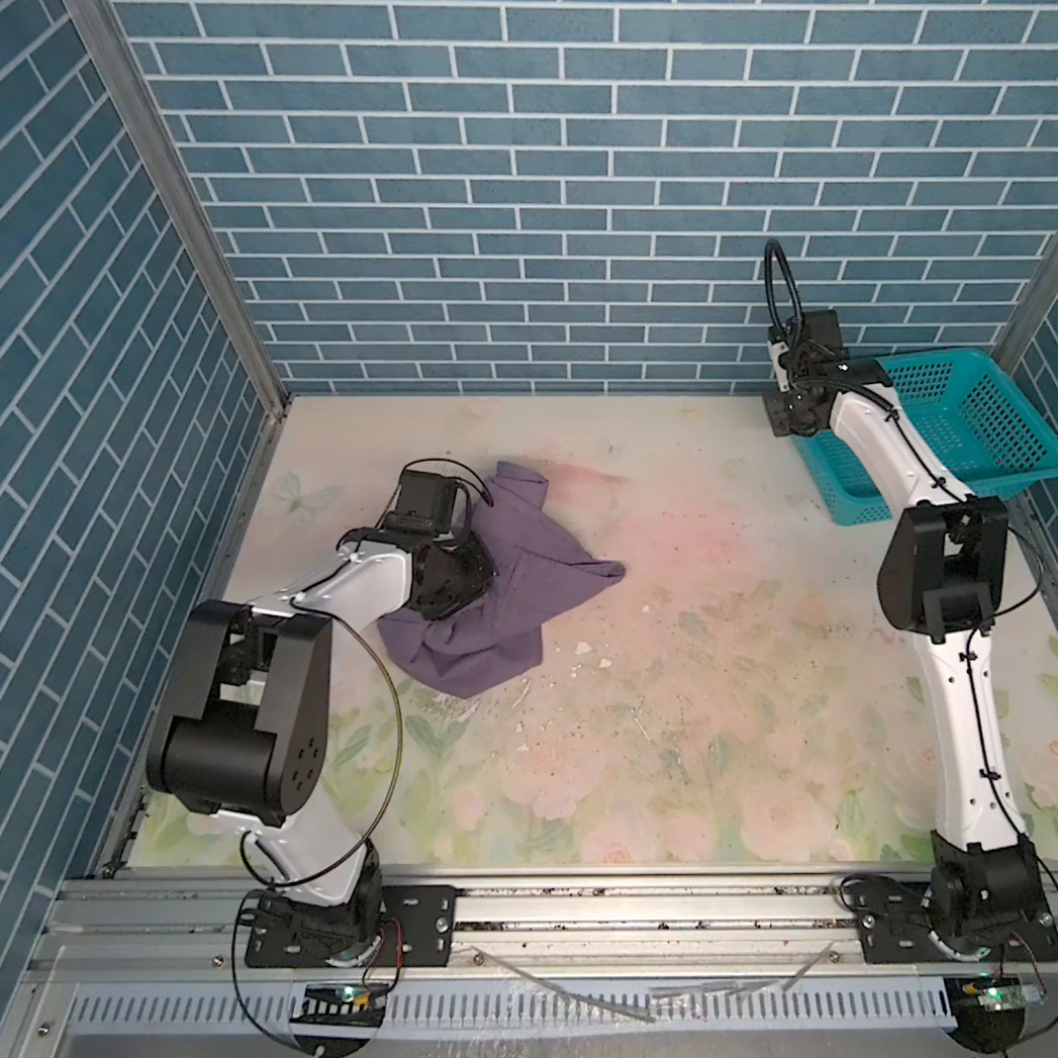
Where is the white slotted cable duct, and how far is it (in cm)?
(673, 1007), 71.5 cm
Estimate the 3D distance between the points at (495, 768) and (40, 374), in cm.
63.1
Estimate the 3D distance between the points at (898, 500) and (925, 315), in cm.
58.6
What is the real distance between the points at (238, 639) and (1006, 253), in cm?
108.5
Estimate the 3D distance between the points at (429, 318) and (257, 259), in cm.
25.3
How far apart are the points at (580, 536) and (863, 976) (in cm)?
59.0
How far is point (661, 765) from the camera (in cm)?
86.3
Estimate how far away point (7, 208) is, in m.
0.71
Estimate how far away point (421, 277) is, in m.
1.09
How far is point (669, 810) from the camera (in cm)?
82.7
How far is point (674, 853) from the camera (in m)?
0.80
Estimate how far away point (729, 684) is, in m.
0.92
